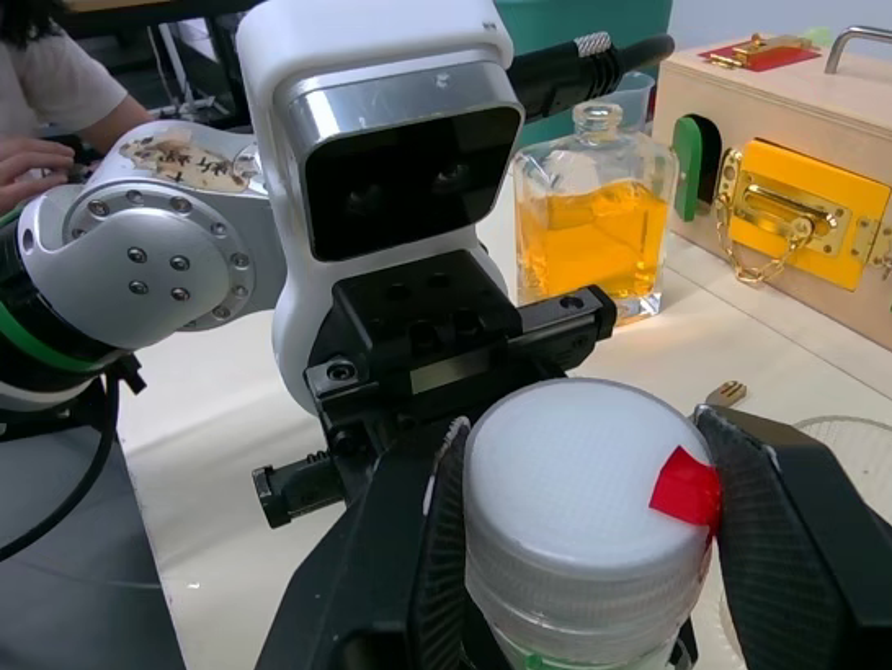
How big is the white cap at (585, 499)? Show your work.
Actual size ≈ 4.3 cm
Opposite edges: (579, 660), (591, 379)
Apparent size = √((591 - 579)² + (660 - 379)²) = 281 px
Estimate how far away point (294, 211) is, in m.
0.13
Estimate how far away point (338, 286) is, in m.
0.14
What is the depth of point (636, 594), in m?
0.08
